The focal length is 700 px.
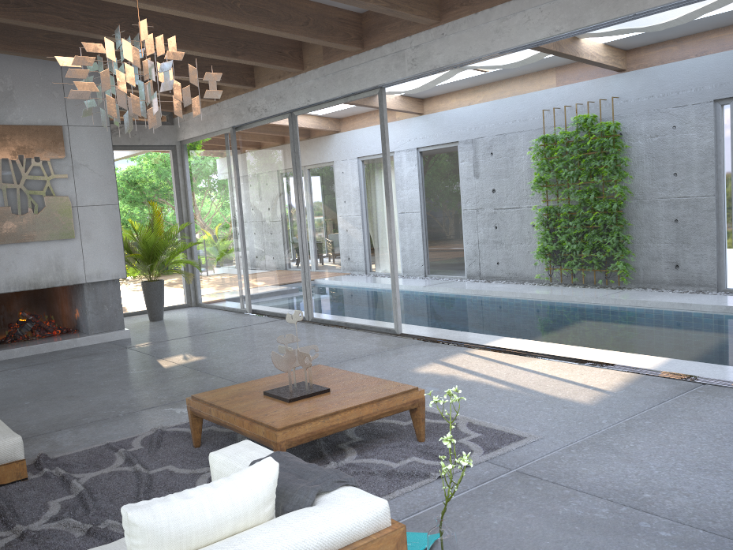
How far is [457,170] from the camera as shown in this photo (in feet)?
41.5

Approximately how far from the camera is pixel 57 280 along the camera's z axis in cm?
849

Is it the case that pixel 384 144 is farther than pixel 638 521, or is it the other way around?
pixel 384 144

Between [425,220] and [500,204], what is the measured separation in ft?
6.46

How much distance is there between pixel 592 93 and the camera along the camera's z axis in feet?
33.5

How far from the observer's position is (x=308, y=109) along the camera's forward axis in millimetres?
8739

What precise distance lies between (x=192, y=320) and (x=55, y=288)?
1911 mm

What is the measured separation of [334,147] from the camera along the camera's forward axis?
8432 mm

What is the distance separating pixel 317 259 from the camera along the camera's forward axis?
8.99 meters

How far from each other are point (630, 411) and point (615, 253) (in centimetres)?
582

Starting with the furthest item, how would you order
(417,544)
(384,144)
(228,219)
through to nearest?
(228,219) > (384,144) > (417,544)

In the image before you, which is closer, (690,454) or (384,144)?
(690,454)

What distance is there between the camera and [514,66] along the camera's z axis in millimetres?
9987

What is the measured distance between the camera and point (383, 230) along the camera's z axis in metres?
7.90

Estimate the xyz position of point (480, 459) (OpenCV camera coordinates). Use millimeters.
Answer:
(637, 1035, 3905)

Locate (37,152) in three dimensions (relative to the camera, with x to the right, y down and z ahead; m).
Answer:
(-3.85, -1.43, 8.27)

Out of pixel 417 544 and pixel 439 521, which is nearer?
pixel 439 521

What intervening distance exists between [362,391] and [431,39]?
155 inches

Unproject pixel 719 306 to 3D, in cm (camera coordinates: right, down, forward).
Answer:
(415, 37, 815)

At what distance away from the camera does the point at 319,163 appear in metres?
8.72

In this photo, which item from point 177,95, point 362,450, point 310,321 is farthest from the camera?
point 310,321

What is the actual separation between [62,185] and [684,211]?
314 inches

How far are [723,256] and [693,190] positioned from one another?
37.1 inches
